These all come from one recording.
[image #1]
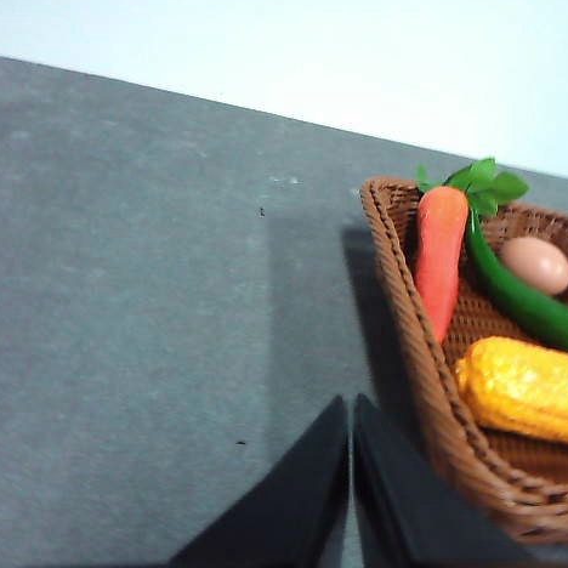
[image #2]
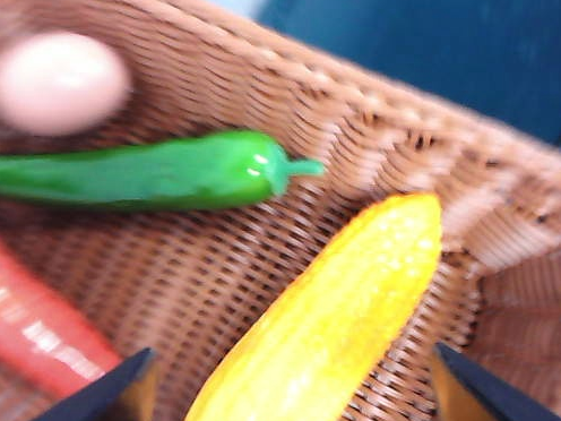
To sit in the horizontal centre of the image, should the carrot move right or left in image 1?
left
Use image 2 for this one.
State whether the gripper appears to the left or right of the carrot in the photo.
right
